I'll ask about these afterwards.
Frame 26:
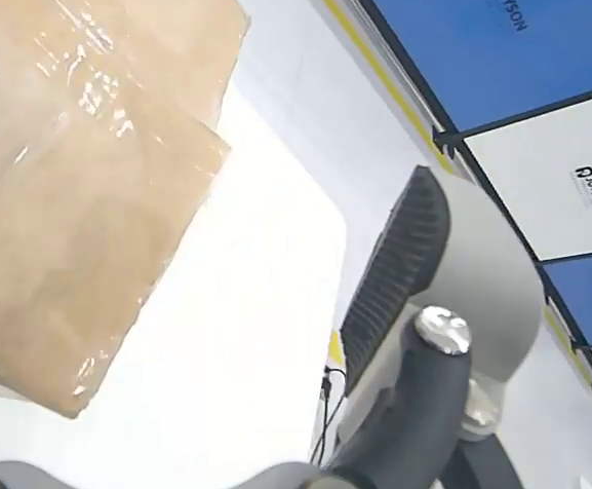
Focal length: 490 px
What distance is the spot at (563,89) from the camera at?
Approximately 9.6 ft.
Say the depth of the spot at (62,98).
0.5 ft.
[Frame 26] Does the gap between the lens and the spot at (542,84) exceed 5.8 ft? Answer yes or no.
yes
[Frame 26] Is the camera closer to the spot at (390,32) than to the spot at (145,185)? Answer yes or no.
no
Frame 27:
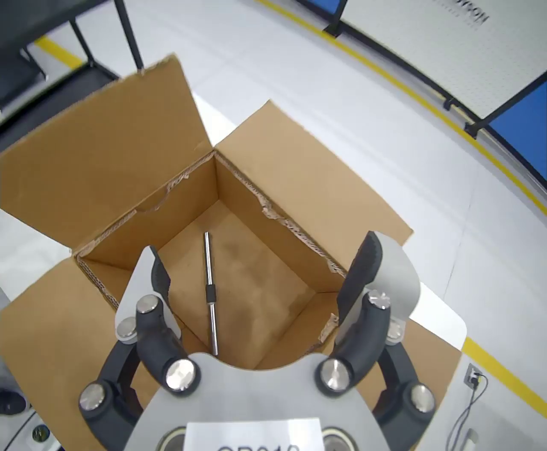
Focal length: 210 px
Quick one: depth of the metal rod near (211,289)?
Looks like 1.3 ft.
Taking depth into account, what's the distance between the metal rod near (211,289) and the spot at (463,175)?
I get 6.7 ft.
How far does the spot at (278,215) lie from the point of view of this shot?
Close to 1.0 ft.
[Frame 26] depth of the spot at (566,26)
Looks like 8.5 ft.
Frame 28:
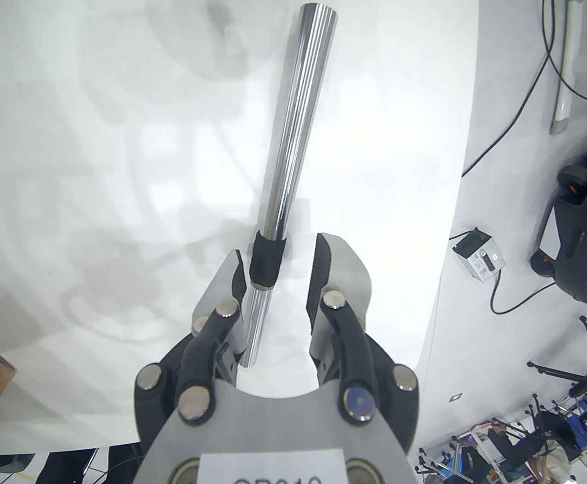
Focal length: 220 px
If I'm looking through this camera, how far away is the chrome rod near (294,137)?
Approximately 0.4 ft.
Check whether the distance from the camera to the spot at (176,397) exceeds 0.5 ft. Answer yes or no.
no
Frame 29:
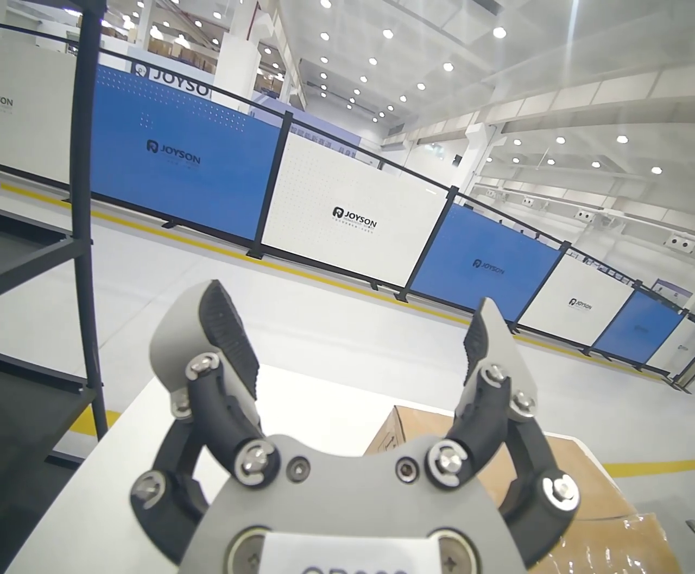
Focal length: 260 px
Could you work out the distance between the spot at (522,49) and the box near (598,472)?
I'd say 25.8 ft.
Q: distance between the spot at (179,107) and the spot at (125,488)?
About 7.6 ft.
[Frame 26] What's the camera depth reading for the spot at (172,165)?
Around 0.7 ft.
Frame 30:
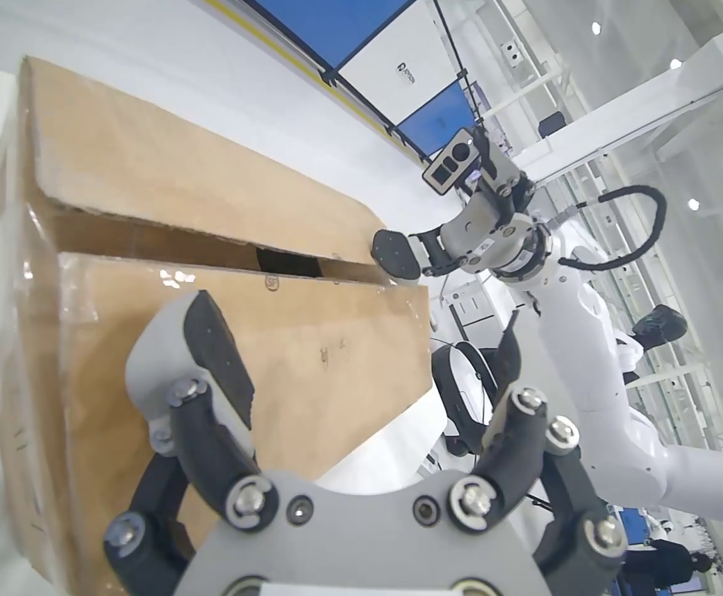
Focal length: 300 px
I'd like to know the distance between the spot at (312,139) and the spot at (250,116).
1.9 ft or so.
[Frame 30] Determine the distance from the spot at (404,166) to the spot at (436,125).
roughly 3.2 ft
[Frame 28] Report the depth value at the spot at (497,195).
It's about 2.9 ft away.
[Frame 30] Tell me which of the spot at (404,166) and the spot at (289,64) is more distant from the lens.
The spot at (404,166) is more distant.
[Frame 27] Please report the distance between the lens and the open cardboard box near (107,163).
Around 0.7 ft.
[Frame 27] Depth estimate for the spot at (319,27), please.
About 5.7 ft.
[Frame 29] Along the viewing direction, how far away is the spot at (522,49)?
Its depth is about 16.7 ft.
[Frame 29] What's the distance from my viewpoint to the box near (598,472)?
That's 1.0 ft.
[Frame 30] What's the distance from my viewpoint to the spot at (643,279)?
It's 18.6 ft away.
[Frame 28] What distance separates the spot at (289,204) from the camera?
About 0.4 ft.
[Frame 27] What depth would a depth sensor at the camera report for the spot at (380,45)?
That's 5.4 ft.
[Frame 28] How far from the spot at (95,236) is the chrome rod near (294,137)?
Just about 0.4 ft.
